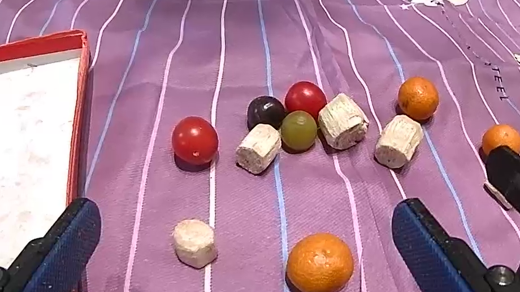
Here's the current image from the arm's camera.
If you edit the photo so the red tomato at (195, 141) and the green fruit at (298, 131) trade places, would the green fruit at (298, 131) then be on the left or right of the red tomato at (195, 141)?
=> left
Sweeping the red tomato at (195, 141) farther from the green fruit at (298, 131): fingers go on which side of the red tomato at (195, 141), right or left, in the camera view?
=> right
